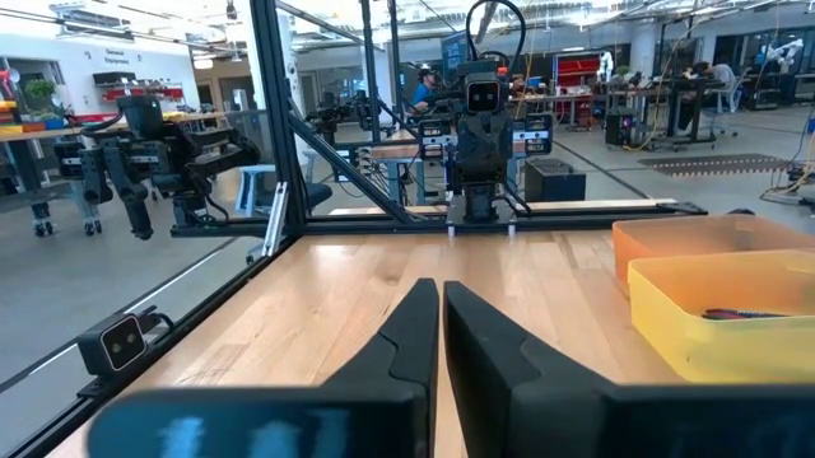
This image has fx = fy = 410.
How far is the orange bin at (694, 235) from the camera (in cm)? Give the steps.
Actual size ≈ 19.3 cm
Edges: (615, 259), (772, 221)
Apparent size = √((772 − 615)² + (259 − 221)²) = 162 px
Distance from the camera = focal length × actual size ÷ apparent size = 410 × 19.3 ÷ 162 = 48.8 cm
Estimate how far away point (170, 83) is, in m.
4.561
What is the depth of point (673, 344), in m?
0.357
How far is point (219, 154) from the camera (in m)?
0.885
